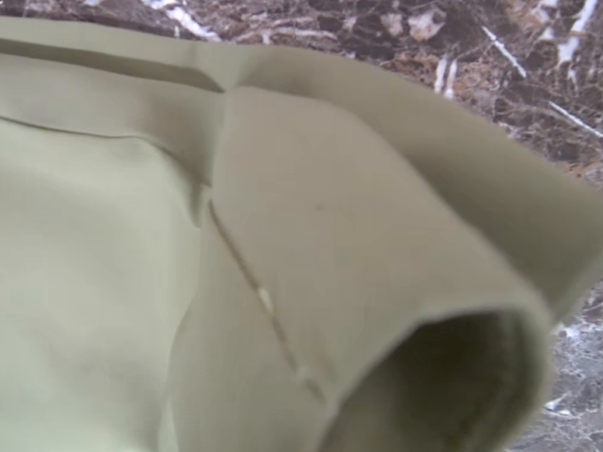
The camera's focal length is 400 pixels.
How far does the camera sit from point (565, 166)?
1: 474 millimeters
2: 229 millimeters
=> 2
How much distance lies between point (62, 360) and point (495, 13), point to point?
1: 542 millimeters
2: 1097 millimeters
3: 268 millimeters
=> 3
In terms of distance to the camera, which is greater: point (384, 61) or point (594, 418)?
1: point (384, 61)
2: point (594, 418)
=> 2
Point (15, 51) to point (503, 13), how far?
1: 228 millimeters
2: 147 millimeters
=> 1
